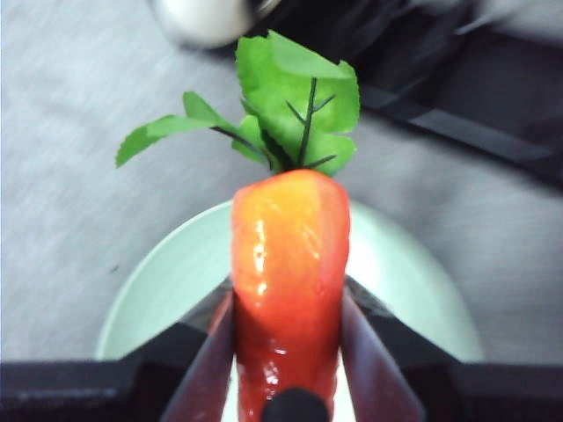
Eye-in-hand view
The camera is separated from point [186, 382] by 77 millimetres.
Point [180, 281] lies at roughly 267 millimetres from the camera.
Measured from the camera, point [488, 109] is 269 millimetres away.
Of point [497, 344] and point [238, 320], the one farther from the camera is point [497, 344].
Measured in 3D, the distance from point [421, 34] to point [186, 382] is 287 millimetres.
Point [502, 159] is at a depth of 249 millimetres.
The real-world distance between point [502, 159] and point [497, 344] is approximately 112 millimetres.
